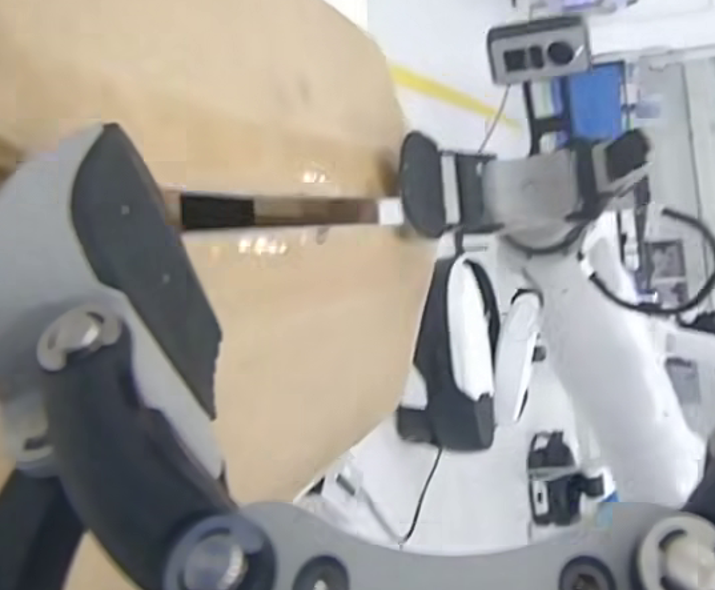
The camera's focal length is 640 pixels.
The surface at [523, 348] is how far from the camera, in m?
It's 2.402 metres away.
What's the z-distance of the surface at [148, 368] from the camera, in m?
0.086 metres or so.
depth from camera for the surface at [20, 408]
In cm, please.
Maybe 8.8 centimetres.
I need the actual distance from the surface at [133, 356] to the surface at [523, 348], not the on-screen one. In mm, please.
Estimated: 2414 millimetres.
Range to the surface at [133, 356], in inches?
It's about 3.3 inches away.
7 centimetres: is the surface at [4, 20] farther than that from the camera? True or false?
True
